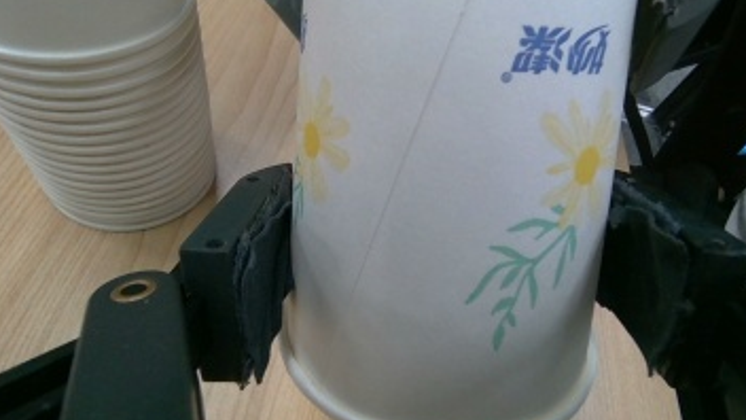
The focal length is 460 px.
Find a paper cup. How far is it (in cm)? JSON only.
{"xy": [469, 30], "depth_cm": 6.1}
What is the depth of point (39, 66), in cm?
12.5
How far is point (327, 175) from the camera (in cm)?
7.4
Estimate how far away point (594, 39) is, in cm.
6.4
